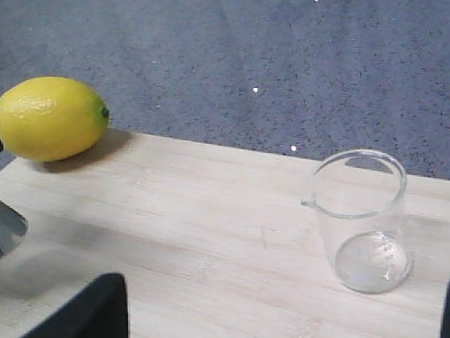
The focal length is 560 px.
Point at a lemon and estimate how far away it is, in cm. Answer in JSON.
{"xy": [49, 118], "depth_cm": 40.8}
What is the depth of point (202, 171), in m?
0.403
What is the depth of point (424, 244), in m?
0.311
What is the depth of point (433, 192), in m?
0.340
